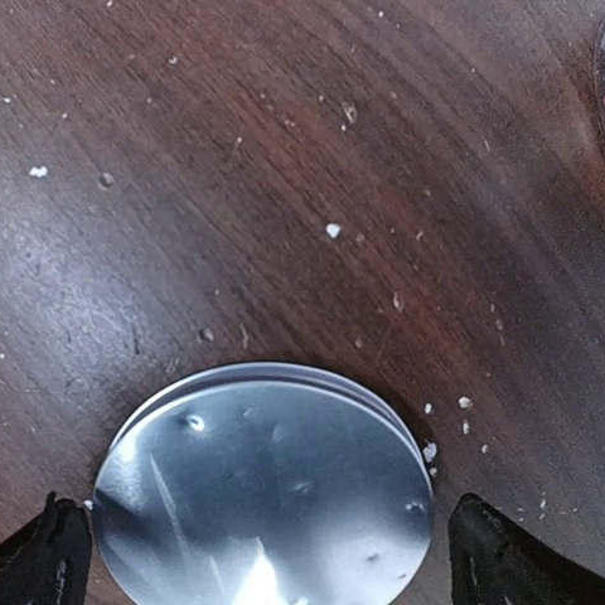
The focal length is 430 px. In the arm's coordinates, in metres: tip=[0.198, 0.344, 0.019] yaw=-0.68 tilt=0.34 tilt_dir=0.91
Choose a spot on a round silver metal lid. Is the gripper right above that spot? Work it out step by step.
Round silver metal lid: pixel (261, 484)
Spot straight below the gripper: (267, 528)
Gap right in the image: about -0.001 m
Gap up in the image: about 0.014 m
Image right, in the arm's axes = (cos(yaw), sin(yaw)) = (cos(-0.68), sin(-0.68)) = (0.778, -0.629)
Image up, in the arm's axes = (-sin(yaw), cos(yaw)) = (0.629, 0.778)
Move = gap right * image right + gap up * image up = -0.001 * (0.778, -0.629) + 0.014 * (0.629, 0.778) = (0.008, 0.012) m
Target = tip + move = (0.198, 0.344) + (0.008, 0.012) = (0.206, 0.356) m
Length of the move = sqrt(0.008^2 + 0.012^2) = 0.014 m
Lined up (within 0.02 m)? 0.014 < 0.02, so yes
